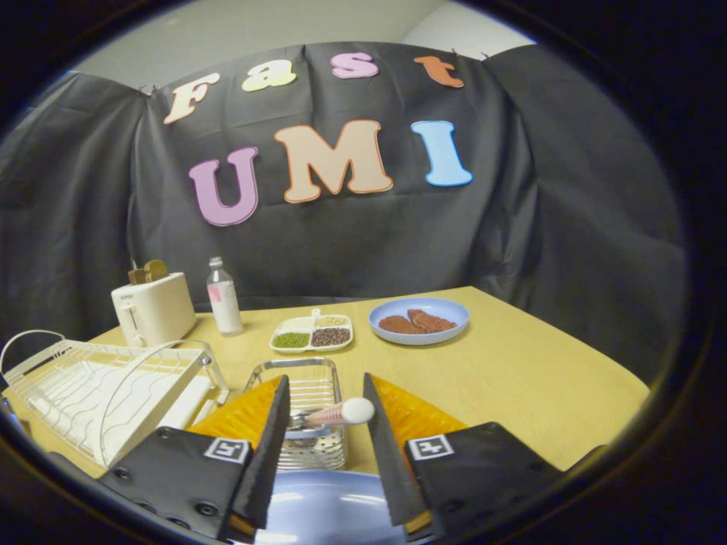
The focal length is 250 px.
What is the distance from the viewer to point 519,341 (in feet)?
1.22

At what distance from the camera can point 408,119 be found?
74.2cm

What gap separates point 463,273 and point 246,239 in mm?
766

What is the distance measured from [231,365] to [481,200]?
0.86m

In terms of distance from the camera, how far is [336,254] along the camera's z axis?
32.86 inches

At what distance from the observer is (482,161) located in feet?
2.37

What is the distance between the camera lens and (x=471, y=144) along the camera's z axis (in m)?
0.73

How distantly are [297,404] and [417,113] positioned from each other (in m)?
1.04

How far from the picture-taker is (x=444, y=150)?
745mm

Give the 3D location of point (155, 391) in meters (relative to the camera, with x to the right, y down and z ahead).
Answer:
(-0.298, 0.202, 0.224)

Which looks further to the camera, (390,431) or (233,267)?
(233,267)

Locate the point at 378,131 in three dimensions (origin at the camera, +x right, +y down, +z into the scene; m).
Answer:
(0.072, -0.579, 0.753)

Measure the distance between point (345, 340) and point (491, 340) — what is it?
10.54 inches

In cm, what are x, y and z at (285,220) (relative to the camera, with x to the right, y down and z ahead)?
(-26.6, -20.9, 81.1)

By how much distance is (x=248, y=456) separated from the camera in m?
0.05

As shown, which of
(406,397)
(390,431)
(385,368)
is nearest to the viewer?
(390,431)

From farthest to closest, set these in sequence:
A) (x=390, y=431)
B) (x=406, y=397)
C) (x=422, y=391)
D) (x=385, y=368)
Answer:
1. (x=385, y=368)
2. (x=422, y=391)
3. (x=406, y=397)
4. (x=390, y=431)

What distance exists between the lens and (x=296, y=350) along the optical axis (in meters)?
0.40

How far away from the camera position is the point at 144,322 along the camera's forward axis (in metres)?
0.35

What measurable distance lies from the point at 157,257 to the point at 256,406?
103.6 cm

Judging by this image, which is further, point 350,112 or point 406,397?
point 350,112

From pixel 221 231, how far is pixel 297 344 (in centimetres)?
65.2
